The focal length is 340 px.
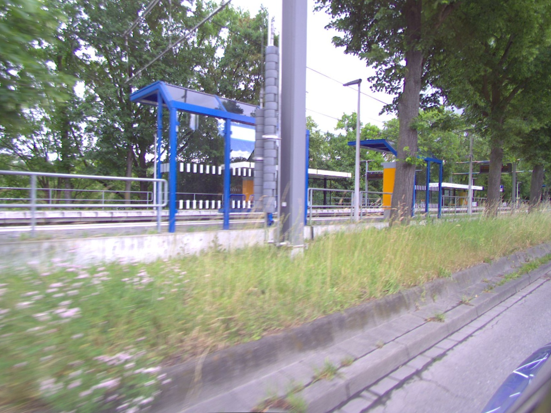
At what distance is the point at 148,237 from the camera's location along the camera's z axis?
543 cm

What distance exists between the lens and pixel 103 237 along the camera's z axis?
16.2 feet

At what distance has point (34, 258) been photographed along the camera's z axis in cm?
431

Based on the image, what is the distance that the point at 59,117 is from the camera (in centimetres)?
1636

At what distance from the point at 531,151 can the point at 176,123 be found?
55.3 feet

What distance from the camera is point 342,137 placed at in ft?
141

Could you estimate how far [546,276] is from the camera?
737cm

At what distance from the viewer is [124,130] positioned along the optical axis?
53.7ft

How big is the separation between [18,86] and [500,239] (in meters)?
9.37

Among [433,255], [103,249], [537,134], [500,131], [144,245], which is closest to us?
[103,249]

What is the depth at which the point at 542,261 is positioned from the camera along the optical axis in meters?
8.19

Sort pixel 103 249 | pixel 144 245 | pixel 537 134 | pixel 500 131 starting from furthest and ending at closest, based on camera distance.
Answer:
1. pixel 537 134
2. pixel 500 131
3. pixel 144 245
4. pixel 103 249

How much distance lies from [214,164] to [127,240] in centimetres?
219

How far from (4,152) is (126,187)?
41.5 ft

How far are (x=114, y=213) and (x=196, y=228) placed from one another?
8831 millimetres

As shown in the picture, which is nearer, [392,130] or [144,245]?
[144,245]

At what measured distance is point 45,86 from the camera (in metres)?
2.93

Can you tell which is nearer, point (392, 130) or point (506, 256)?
point (506, 256)

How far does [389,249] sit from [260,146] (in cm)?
256

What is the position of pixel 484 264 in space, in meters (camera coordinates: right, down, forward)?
(3.79, 1.02, 6.55)

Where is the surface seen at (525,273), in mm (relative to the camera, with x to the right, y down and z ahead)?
(4824, 1239, 7044)

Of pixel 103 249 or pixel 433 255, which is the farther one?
pixel 433 255

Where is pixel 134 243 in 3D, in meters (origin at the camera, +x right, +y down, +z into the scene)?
(-2.24, 0.57, 5.26)
